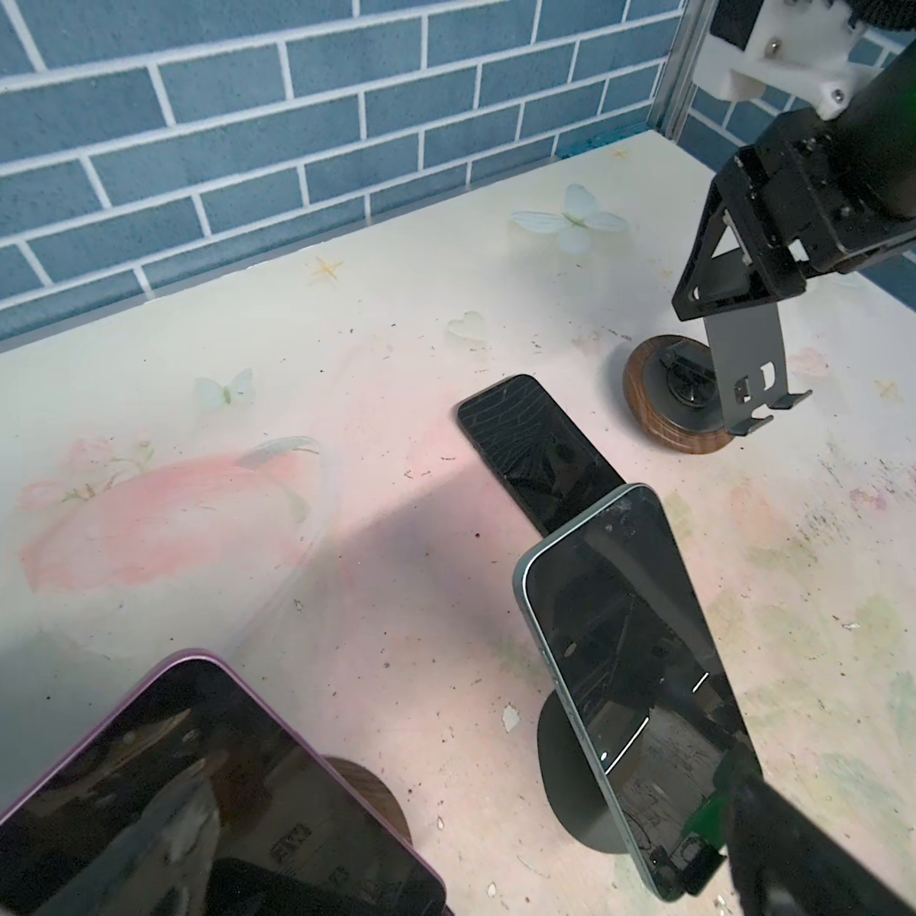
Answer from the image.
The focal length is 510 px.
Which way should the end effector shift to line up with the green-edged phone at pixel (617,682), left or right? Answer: Right
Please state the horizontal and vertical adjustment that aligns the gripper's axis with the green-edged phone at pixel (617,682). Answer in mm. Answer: 59 millimetres right, 56 millimetres down
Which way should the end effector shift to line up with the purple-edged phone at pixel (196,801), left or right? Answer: Left
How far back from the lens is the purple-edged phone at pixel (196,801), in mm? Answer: 88 millimetres
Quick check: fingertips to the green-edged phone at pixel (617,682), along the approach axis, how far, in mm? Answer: 82 millimetres
